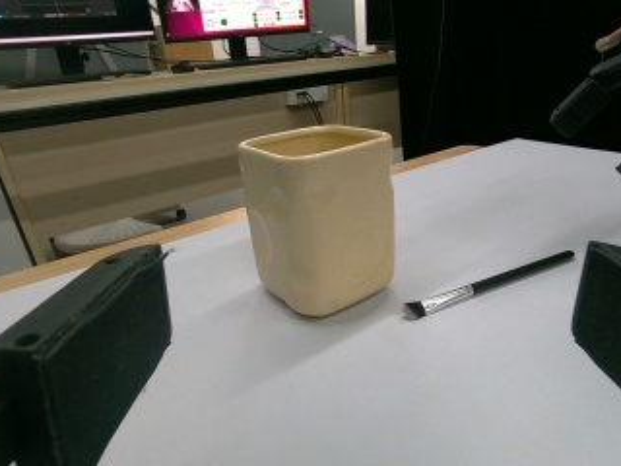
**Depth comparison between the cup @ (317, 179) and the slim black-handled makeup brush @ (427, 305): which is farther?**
the slim black-handled makeup brush

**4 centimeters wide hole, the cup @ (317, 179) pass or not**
no

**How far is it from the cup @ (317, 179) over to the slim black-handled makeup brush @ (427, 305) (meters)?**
approximately 0.114 meters

